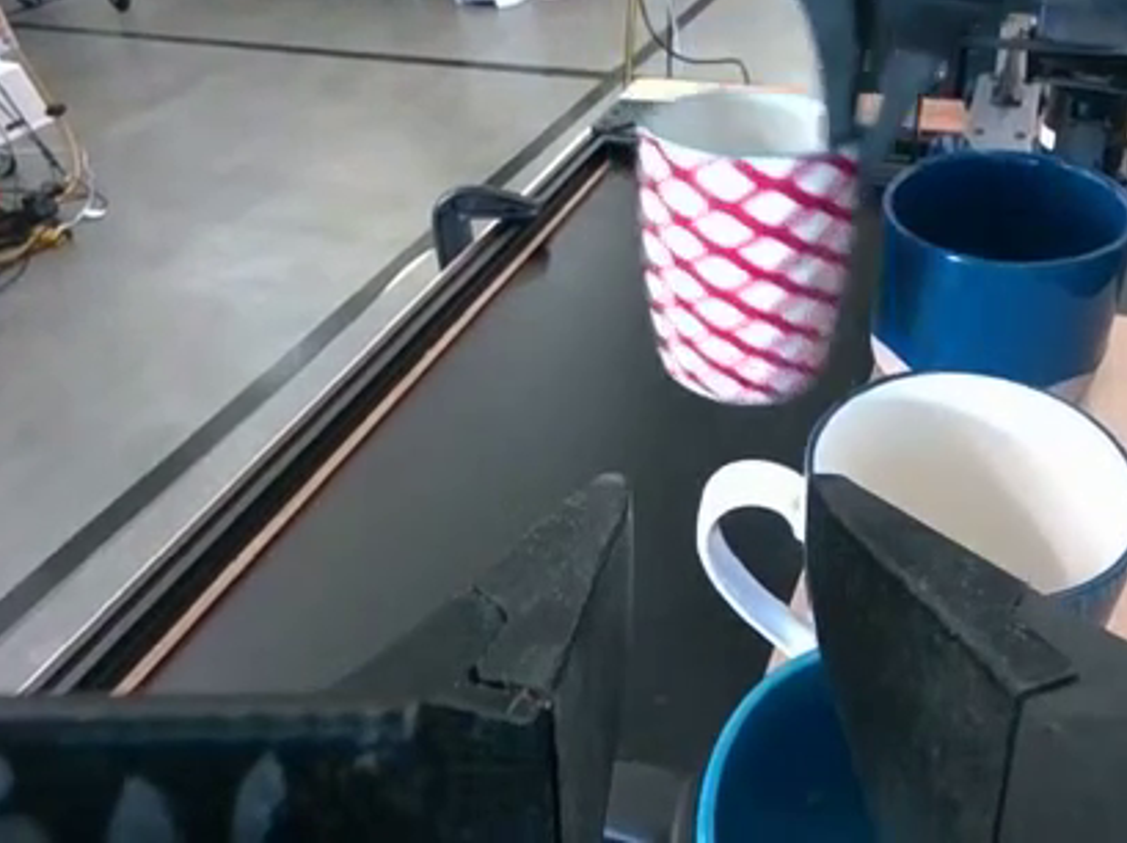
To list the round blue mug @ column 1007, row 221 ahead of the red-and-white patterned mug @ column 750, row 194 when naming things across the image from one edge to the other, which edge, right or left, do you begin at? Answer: right
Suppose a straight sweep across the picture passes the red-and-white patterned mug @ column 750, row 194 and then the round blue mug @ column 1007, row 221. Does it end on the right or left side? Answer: right
